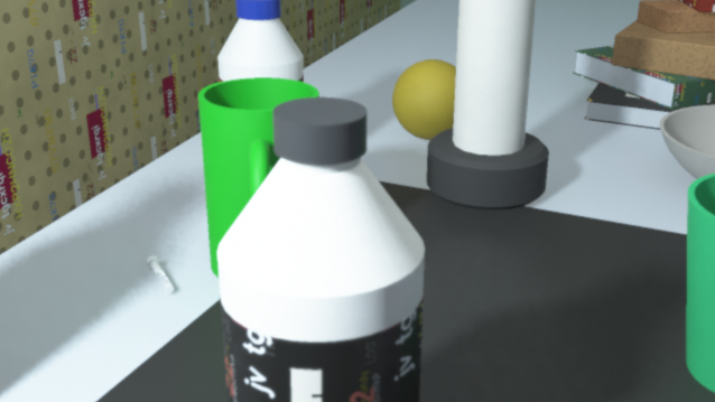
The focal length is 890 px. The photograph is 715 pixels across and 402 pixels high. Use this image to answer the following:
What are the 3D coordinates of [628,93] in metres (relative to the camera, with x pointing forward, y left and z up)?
(0.810, -0.251, 0.100)

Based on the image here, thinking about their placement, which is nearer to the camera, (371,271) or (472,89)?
(371,271)

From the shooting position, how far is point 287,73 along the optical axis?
0.604 m

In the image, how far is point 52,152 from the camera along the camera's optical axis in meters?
0.949

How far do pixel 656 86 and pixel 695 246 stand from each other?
42.2 centimetres

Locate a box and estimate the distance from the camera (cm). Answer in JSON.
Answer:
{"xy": [697, 21], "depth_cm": 80.5}

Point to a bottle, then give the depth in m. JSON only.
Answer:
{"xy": [322, 312], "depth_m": 0.274}

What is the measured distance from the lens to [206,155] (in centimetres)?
48.8

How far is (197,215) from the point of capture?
60.1 centimetres

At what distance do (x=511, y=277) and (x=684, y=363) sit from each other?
11.6 cm

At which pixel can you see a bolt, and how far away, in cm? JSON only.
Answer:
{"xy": [159, 272], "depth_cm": 51.3}

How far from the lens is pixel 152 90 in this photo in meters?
1.113

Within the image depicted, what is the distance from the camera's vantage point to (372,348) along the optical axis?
284 mm

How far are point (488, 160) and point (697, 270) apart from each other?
0.216 m

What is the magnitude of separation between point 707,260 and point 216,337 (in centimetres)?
24.2

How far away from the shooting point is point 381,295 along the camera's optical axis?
278mm

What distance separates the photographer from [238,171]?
0.477m

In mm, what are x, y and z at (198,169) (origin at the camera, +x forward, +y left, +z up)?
(678, 119, 24)
